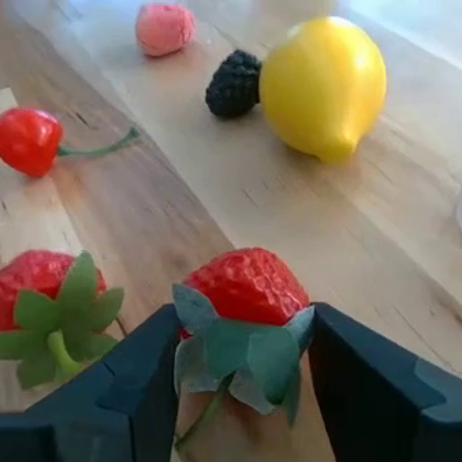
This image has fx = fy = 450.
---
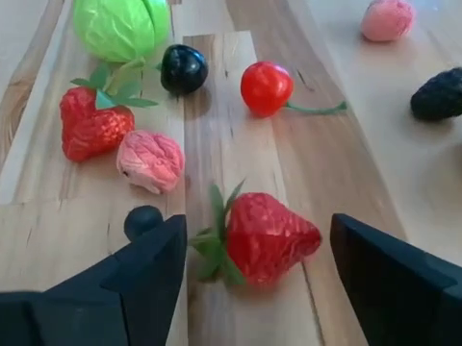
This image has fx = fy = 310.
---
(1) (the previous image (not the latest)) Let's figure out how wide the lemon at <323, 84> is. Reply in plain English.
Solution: 0.043 meters wide.
